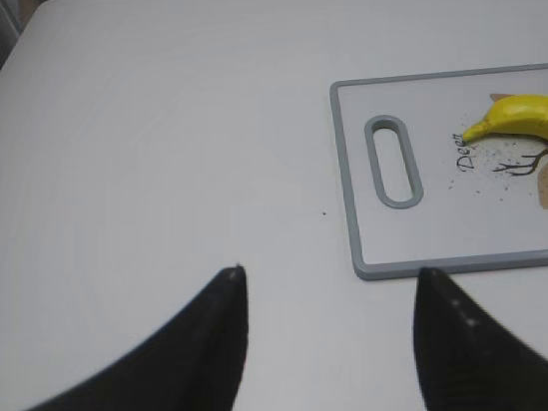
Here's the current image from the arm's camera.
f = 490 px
Are the gripper fingertips closer than 80 cm to the board at pixel column 344, row 191?
A) Yes
B) No
A
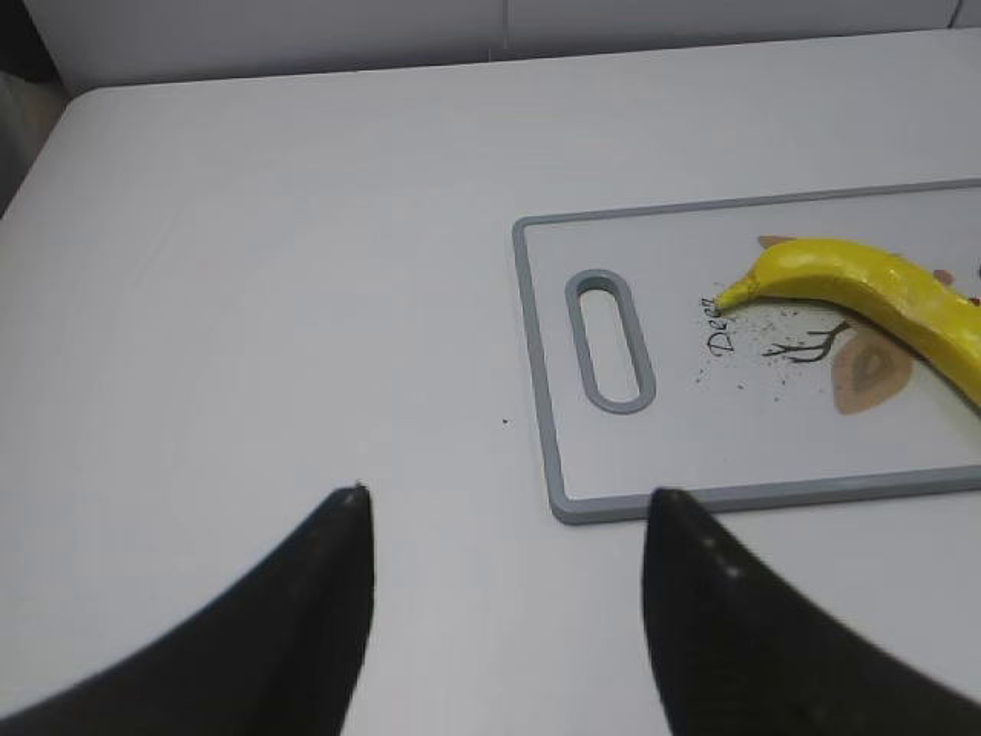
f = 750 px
Are the gripper fingertips closer than 30 cm to the banana at pixel column 865, row 284?
A) No
B) Yes
A
